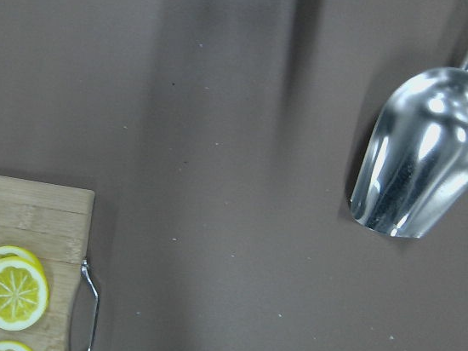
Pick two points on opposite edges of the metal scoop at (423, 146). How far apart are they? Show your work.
True span ≈ 14.6 cm
Edges: (395, 235), (449, 67)
Span in pixels = √((449 − 395)² + (235 − 67)²) = 176 px
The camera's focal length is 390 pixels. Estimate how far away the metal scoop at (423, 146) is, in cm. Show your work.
Depth = focal length × true span ÷ span in pixels = 390 × 14.6 ÷ 176 = 32.4 cm
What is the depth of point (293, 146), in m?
0.362
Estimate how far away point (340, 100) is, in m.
0.361
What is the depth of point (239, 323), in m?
0.361
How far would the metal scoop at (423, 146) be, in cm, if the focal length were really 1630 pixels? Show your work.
Depth = focal length × true span ÷ span in pixels = 1630 × 14.6 ÷ 176 = 135.2 cm
